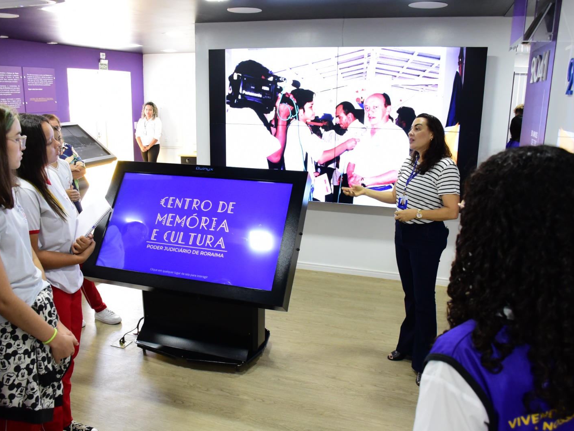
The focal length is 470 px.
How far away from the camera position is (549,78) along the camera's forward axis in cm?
207

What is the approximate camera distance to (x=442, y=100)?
425 cm

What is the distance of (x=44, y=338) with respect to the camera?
171cm

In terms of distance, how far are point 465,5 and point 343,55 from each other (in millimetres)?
1126

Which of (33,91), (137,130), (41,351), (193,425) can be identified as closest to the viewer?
(41,351)

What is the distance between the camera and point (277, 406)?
2689 millimetres

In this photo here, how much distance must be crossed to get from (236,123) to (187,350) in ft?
8.39

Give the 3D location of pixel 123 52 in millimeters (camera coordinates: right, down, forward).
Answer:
(-3476, -3454, 9893)

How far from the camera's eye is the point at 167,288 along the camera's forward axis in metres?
2.62

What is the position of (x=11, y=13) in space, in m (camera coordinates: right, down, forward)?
(-2.67, -1.95, 4.50)

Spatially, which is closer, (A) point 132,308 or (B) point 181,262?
(B) point 181,262

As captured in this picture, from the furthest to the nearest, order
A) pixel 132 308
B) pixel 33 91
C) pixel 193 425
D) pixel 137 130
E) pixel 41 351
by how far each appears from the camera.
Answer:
pixel 137 130 → pixel 33 91 → pixel 132 308 → pixel 193 425 → pixel 41 351

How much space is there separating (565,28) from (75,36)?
6.71 meters

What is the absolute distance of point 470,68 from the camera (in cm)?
414

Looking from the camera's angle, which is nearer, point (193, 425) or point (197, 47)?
point (193, 425)

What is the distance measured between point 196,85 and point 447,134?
255 cm

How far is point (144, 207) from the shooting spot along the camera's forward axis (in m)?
2.83

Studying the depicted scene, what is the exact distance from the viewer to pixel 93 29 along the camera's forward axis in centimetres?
603

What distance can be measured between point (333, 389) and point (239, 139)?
2.81 metres

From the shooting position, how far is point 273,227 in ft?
8.57

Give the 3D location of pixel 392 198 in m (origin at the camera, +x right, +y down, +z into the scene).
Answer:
(0.73, -0.12, 3.30)

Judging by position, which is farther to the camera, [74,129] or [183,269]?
[74,129]

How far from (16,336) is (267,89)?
353cm
